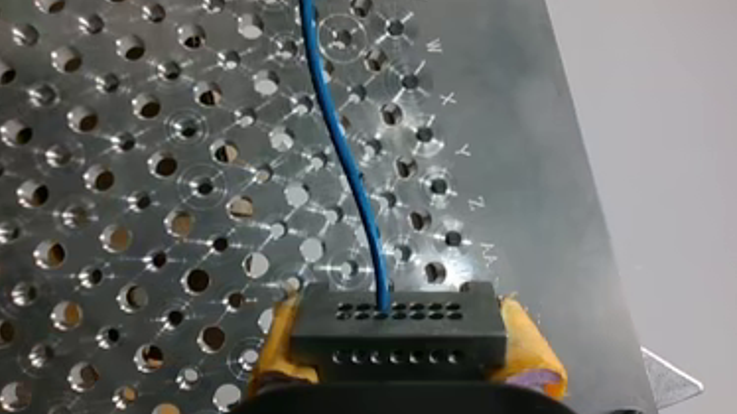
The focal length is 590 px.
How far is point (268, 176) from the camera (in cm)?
20.5
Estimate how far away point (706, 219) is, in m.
0.26
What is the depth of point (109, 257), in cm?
19.2
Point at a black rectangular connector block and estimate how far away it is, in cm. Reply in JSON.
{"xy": [436, 340], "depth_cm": 10.8}
